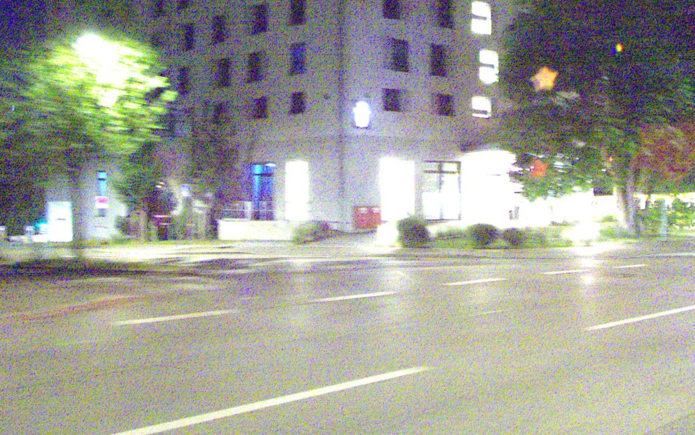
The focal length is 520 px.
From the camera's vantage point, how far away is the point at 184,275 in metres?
11.2

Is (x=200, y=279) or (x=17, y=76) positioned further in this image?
(x=17, y=76)

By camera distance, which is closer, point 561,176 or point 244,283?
point 244,283

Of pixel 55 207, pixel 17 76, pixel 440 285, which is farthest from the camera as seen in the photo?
pixel 55 207

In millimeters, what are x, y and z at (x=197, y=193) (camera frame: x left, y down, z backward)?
(8604, -1336, -29183)

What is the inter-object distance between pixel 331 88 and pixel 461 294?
2190cm

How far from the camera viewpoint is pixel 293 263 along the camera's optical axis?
13695 millimetres

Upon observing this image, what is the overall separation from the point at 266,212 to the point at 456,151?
1208cm

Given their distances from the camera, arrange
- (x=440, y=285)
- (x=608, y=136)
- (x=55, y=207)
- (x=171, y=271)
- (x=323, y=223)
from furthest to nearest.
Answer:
(x=55, y=207), (x=323, y=223), (x=608, y=136), (x=171, y=271), (x=440, y=285)

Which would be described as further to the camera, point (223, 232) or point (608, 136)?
point (223, 232)

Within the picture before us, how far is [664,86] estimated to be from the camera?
660 inches

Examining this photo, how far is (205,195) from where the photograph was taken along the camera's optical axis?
1336 inches

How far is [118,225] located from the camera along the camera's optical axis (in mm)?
38856

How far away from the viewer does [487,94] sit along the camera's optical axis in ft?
109

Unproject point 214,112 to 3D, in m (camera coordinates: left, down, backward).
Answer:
(8.98, -6.72, -34.03)

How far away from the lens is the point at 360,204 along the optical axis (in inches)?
1124

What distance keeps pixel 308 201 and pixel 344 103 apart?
573 cm

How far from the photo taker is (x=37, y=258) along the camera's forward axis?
16.8m

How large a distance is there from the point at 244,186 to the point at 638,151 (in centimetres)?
2168

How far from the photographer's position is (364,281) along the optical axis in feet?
32.4

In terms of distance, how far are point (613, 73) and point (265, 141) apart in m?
19.3

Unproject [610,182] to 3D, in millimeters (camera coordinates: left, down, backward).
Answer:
(-10059, -1304, -20848)

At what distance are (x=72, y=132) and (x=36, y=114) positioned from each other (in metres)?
1.30
